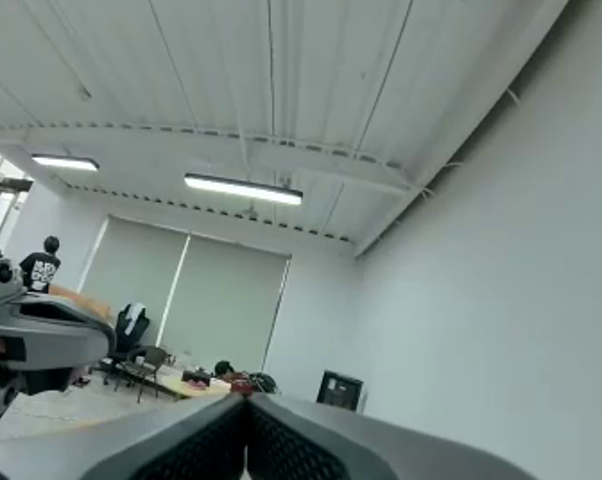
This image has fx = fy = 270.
the surface at (x=289, y=153) further than 1 metre from cam yes
Compare the surface at (x=325, y=310) with the surface at (x=255, y=60): which one is closer to the camera? the surface at (x=255, y=60)
Give the 3D distance separating the surface at (x=289, y=153) and the surface at (x=325, y=310). about 2.34 metres
